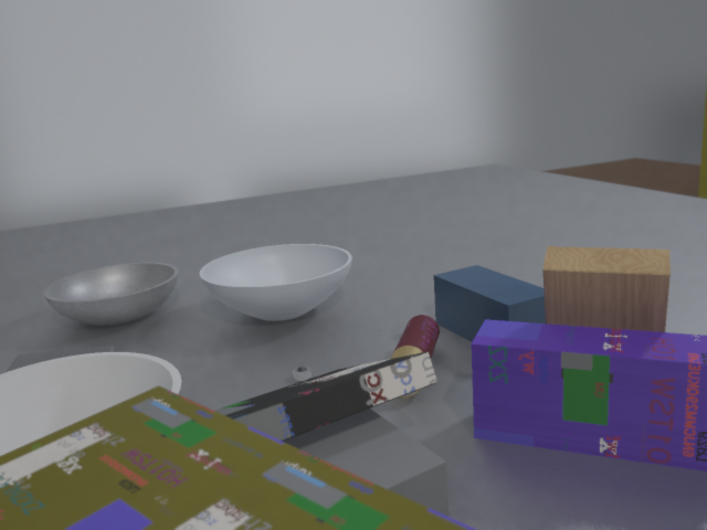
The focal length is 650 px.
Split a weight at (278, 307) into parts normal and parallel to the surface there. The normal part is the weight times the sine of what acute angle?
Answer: 45 deg
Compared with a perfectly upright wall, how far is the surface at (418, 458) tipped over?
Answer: 90 deg
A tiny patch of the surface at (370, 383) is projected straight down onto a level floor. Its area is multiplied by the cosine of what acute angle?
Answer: 65 deg
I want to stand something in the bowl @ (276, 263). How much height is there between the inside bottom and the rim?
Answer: 3 cm
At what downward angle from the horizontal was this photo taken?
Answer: 16 deg
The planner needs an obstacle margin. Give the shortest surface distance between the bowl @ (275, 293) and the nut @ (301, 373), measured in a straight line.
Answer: 6 cm
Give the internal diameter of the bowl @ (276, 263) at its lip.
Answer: 11 cm
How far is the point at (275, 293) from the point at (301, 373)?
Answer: 8 cm
